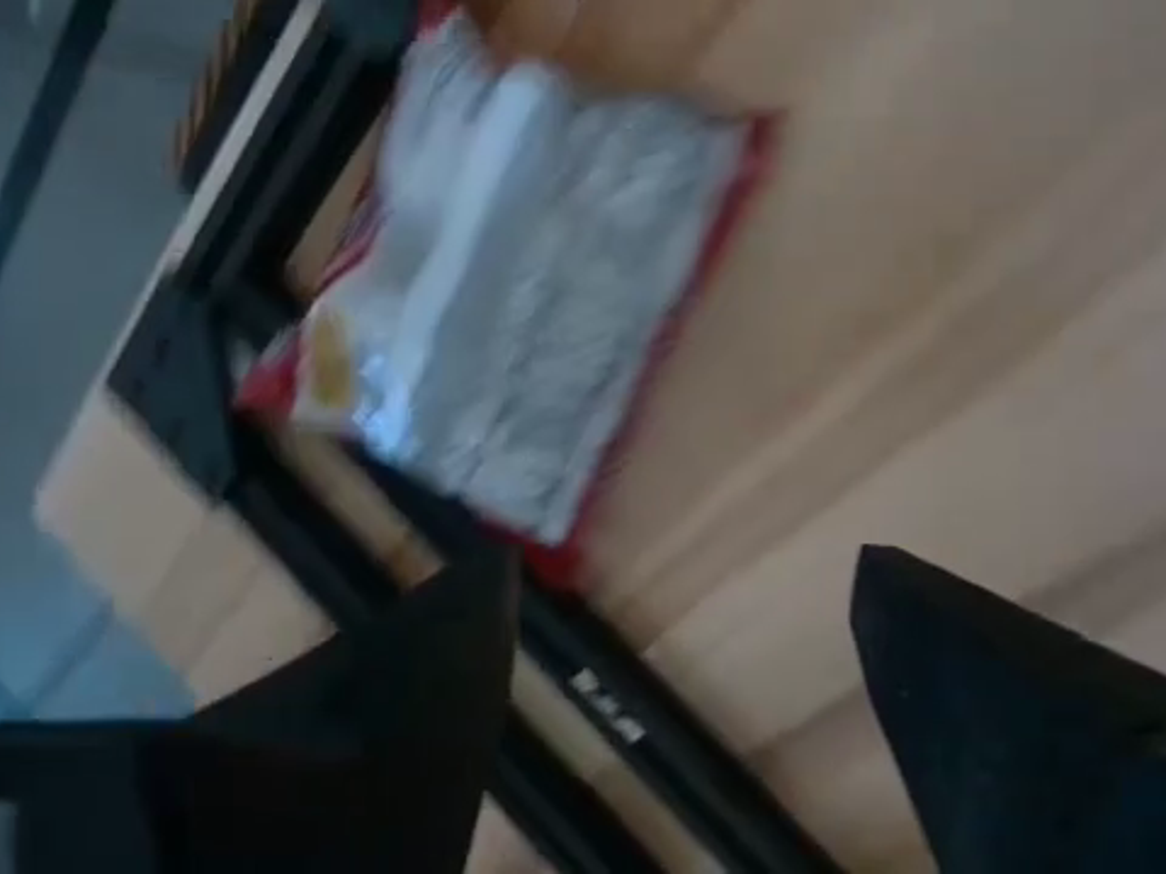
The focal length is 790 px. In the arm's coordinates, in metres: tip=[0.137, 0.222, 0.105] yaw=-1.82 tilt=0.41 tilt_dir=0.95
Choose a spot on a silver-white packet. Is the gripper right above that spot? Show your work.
Silver-white packet: pixel (513, 292)
Spot straight below the gripper: (817, 443)
Error right in the image: about -0.061 m
Error up in the image: about 0.039 m
Image right, in the arm's axes = (cos(yaw), sin(yaw)) = (cos(-1.82), sin(-1.82)) = (-0.247, -0.969)
Image up, in the arm's axes = (-sin(yaw), cos(yaw)) = (0.969, -0.247)
Move = error right * image right + error up * image up = -0.061 * (-0.247, -0.969) + 0.039 * (0.969, -0.247) = (0.053, 0.049) m
New position = tip + move = (0.137, 0.222) + (0.053, 0.049) = (0.190, 0.271) m
Length of the move = sqrt(0.053^2 + 0.049^2) = 0.072 m
Lined up (within 0.02 m)? 0.072 >= 0.02, so no
